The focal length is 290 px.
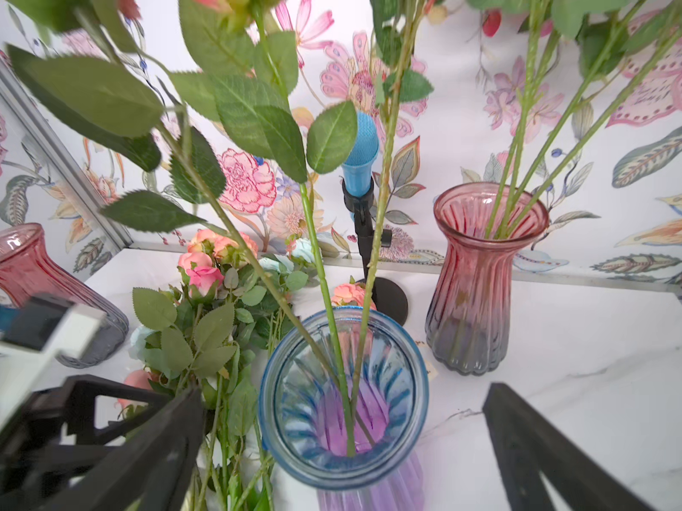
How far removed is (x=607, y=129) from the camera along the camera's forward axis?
1.142ft

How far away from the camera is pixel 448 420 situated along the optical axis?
1.139 feet

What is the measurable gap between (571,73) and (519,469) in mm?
413

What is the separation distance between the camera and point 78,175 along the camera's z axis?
666 mm

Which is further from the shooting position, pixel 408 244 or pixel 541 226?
pixel 408 244

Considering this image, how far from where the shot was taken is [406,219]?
0.51 m

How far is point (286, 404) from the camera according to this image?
0.18 m

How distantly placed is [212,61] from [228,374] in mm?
346

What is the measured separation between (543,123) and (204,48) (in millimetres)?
396

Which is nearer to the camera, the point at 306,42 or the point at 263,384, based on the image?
the point at 263,384

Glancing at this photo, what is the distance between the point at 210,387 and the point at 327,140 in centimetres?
34.5

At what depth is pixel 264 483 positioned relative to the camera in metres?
0.32

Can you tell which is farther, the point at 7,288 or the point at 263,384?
the point at 7,288

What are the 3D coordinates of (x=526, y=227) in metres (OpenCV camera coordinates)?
(0.177, -0.026, 0.270)

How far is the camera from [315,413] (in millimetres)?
201

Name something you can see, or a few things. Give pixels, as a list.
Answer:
- blue microphone (359, 150)

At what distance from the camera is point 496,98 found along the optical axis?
1.174 feet

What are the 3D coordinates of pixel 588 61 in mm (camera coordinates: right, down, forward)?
(209, -153, 234)
